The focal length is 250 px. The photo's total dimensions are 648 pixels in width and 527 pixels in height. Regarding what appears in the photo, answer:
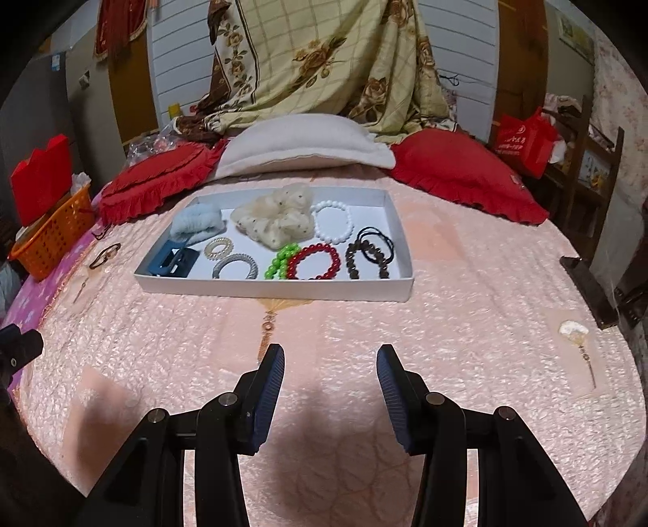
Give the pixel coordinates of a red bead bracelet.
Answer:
[314,261]

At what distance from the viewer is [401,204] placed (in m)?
0.39

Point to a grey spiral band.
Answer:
(236, 266)

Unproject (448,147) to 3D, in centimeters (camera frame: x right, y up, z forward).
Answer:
(27.5, 31.6, 44.8)

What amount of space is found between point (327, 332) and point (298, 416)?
8.5 cm

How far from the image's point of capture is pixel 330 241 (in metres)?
0.33

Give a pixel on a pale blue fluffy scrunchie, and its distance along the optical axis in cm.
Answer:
(196, 223), 33.0 cm

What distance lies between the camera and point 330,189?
392 millimetres

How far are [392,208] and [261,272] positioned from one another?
0.21 meters

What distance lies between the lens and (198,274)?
29.1 cm

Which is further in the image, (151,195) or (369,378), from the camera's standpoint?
(151,195)

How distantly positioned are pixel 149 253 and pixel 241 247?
13.8cm

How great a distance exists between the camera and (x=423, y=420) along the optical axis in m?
0.07

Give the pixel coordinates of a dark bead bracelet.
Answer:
(366, 259)

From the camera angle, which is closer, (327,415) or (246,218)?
(327,415)

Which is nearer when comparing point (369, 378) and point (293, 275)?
point (369, 378)

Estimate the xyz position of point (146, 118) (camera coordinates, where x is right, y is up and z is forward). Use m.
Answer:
(-1.015, 0.954, 0.883)

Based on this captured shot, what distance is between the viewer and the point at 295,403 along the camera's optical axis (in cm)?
18.6

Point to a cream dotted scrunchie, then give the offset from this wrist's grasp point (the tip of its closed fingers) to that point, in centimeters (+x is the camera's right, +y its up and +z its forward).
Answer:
[278,219], offset (-6.5, 12.8, 18.9)

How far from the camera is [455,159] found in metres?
0.43

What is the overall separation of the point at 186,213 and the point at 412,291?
33.4 cm

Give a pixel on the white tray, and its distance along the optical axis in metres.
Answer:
(275, 290), 0.258 metres

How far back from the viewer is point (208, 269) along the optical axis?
0.30 meters
